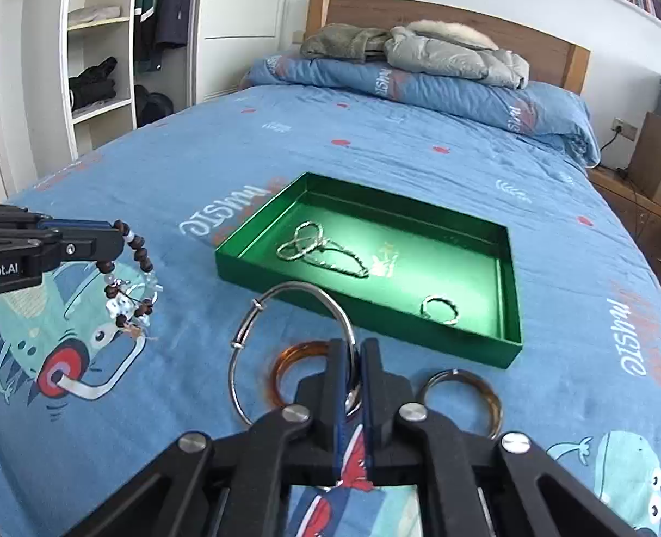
the spot at pixel column 437, row 45 depth	107.3 centimetres
nearest to cam (the spot at pixel column 479, row 111|the spot at pixel column 171, row 293)	The spot at pixel column 171, row 293
Euclidean distance the spot at pixel column 171, row 293 to the spot at pixel column 552, row 4	199.3 centimetres
depth of the spot at pixel column 533, row 52	117.7 centimetres
